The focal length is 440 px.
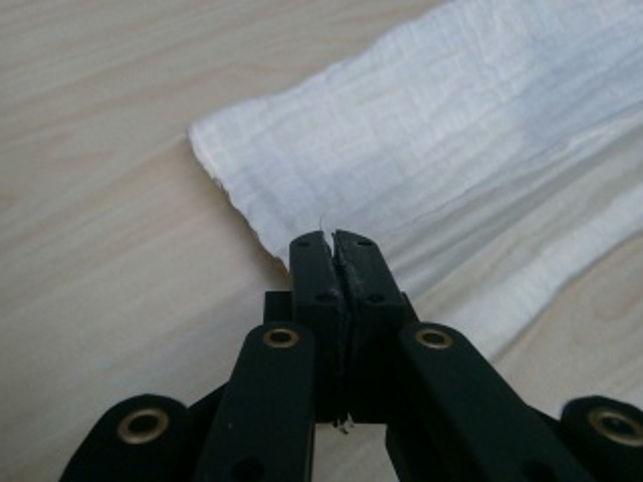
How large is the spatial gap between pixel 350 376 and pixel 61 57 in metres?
0.224

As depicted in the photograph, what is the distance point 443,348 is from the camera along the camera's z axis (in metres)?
0.072

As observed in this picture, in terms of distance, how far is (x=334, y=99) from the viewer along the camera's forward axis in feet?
0.643

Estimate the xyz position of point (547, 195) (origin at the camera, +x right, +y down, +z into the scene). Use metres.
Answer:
(0.091, -0.018, 0.182)

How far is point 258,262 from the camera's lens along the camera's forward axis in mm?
159

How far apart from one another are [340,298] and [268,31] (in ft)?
0.644

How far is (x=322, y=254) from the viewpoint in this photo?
101 millimetres

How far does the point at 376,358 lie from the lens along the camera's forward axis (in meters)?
0.081

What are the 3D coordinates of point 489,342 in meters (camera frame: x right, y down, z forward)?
(0.056, 0.034, 0.149)

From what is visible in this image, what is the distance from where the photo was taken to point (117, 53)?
8.50 inches

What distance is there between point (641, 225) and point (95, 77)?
0.249m

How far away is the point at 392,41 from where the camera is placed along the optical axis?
0.708 ft

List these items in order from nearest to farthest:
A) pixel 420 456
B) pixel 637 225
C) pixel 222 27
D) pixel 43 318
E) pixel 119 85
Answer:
1. pixel 420 456
2. pixel 43 318
3. pixel 637 225
4. pixel 119 85
5. pixel 222 27

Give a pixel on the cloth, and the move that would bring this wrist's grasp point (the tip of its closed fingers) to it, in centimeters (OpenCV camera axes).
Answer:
[491,131], offset (7.2, -5.6, 8.2)

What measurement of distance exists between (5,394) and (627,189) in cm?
24.3

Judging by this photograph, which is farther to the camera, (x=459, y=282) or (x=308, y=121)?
(x=308, y=121)

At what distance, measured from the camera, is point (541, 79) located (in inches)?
8.55

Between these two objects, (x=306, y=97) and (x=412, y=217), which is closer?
(x=412, y=217)
